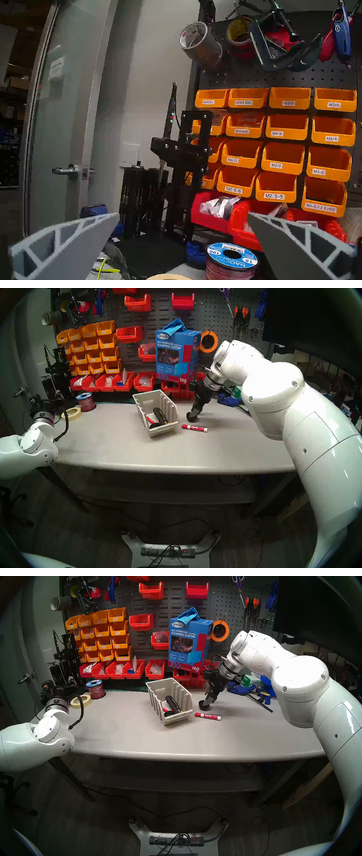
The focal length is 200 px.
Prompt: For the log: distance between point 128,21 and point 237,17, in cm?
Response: 77.1 cm.

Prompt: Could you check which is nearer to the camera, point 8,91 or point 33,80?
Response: Point 33,80.

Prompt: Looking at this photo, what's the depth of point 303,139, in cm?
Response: 41.1 cm.

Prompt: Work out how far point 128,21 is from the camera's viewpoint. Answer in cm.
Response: 108.0 cm.

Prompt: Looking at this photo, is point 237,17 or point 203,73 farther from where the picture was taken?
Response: Point 203,73.

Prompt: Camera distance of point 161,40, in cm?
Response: 92.6 cm.

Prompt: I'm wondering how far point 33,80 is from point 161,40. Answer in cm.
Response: 122.5 cm.

